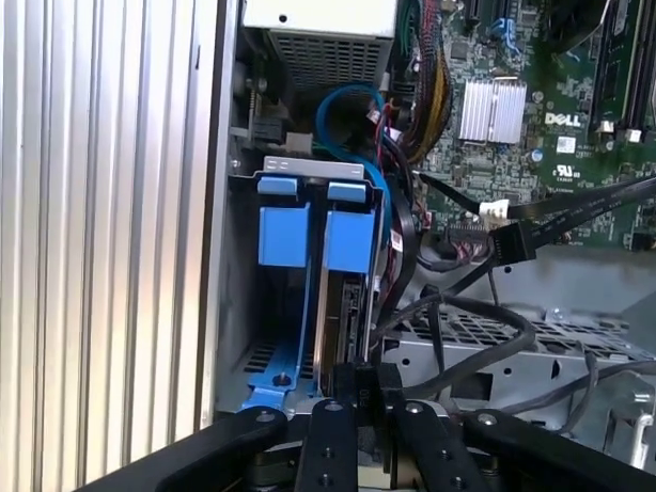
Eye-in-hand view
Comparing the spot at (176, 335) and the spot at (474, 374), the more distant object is the spot at (176, 335).
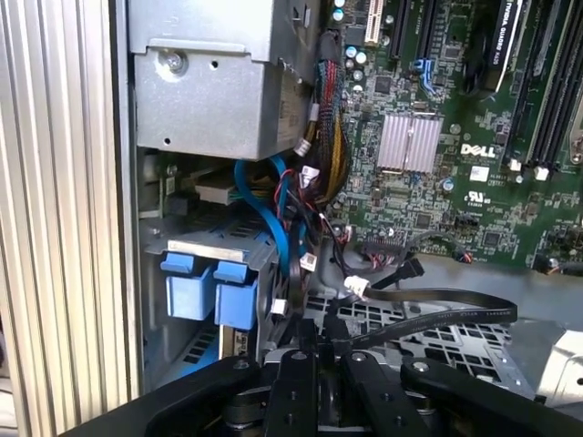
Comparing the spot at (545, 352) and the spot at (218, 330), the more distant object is the spot at (218, 330).
